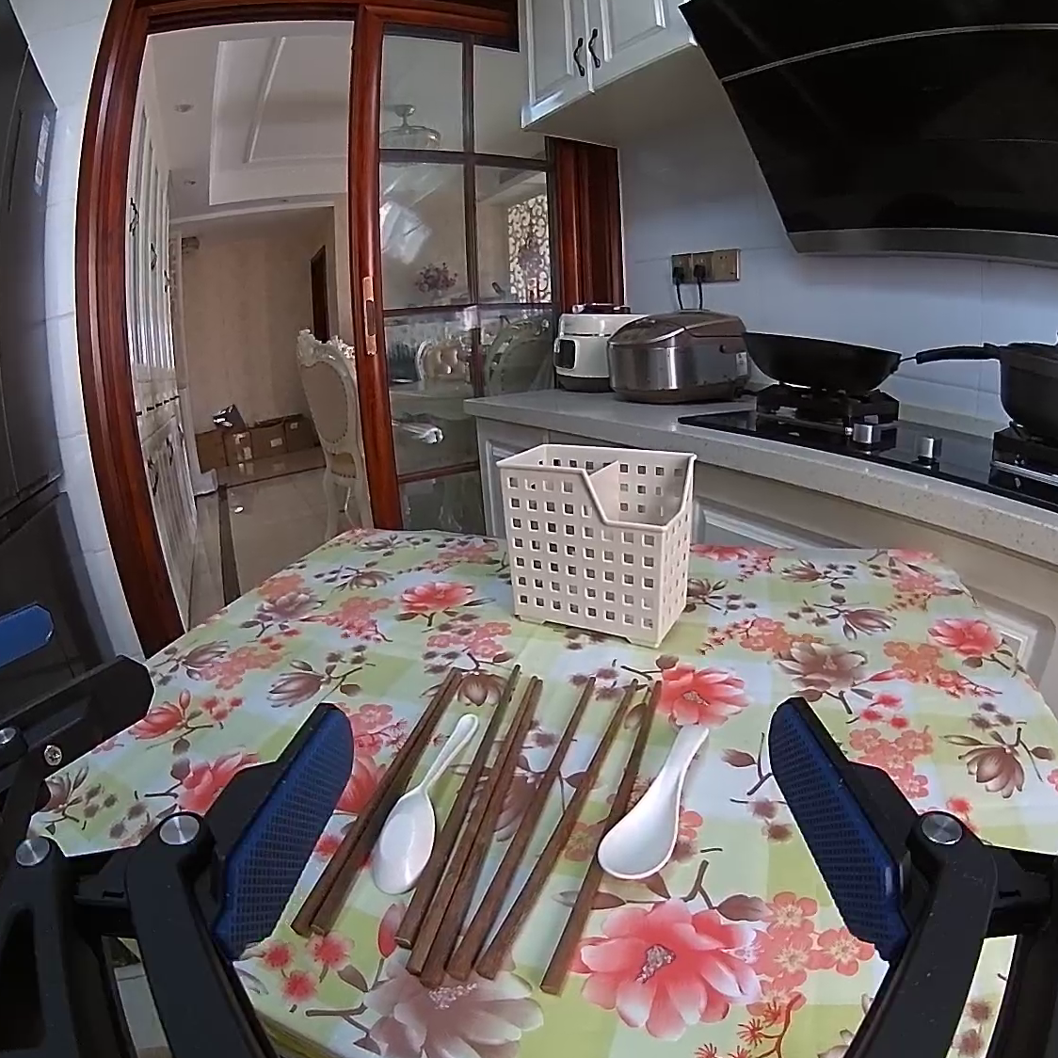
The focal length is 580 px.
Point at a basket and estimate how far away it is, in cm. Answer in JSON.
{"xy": [597, 523], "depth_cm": 45.6}
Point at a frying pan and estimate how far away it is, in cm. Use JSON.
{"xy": [795, 361], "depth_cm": 90.3}
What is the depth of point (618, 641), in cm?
49.1
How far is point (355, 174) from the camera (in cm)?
129.2
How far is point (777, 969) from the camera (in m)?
0.20
